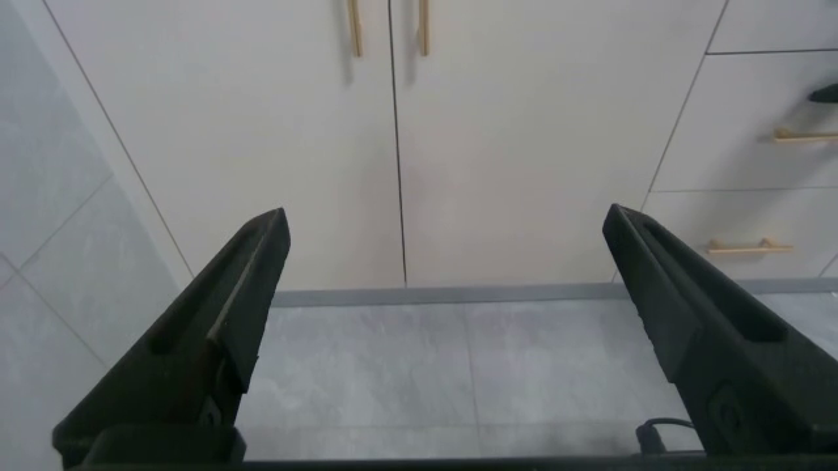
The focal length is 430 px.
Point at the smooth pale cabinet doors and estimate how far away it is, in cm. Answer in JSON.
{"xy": [525, 131], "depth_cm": 61.4}
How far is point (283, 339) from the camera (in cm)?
89.1
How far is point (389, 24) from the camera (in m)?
0.506
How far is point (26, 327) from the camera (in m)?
0.468
